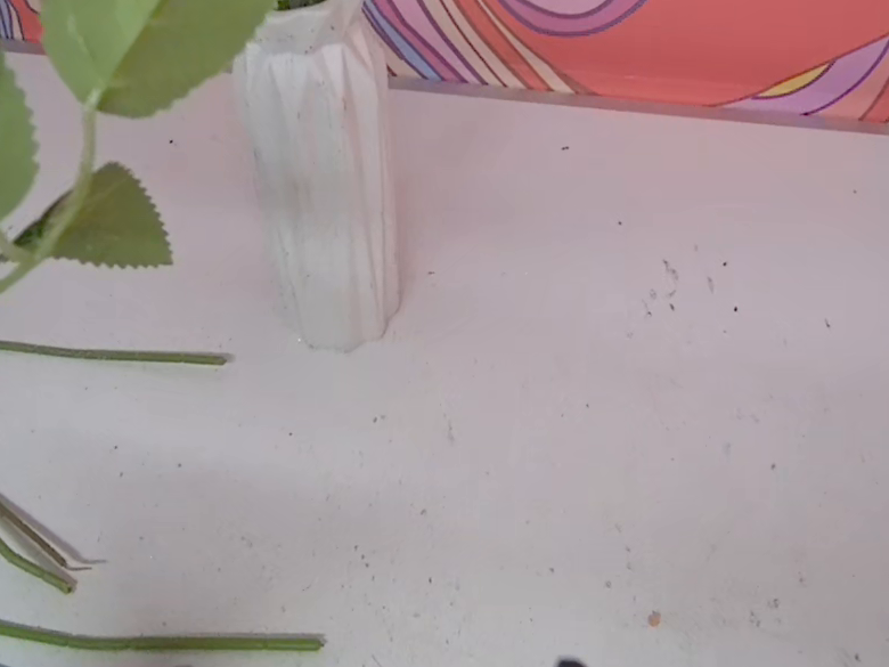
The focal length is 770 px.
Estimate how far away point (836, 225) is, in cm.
55.4
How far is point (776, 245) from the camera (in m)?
0.548
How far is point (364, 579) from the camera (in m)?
0.430
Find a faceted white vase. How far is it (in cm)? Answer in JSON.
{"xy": [310, 74], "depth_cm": 37.0}
